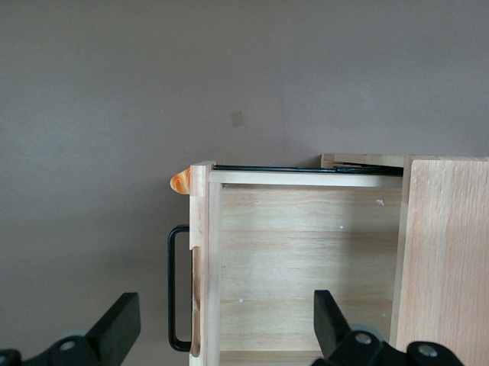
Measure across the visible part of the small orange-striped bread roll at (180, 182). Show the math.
Real span ≈ 4.1 cm
Edge pixels: (180, 172), (180, 193)
Apparent span = 193 - 172 = 21 px
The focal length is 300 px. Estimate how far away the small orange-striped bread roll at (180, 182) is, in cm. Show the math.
Depth = focal length * real span / apparent span = 300 * 4.1 / 21 = 58.6 cm
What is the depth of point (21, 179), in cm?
60.7
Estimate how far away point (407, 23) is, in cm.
60.3
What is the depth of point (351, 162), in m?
0.461
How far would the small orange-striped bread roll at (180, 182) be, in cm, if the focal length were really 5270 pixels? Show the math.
Depth = focal length * real span / apparent span = 5270 * 4.1 / 21 = 1028.9 cm
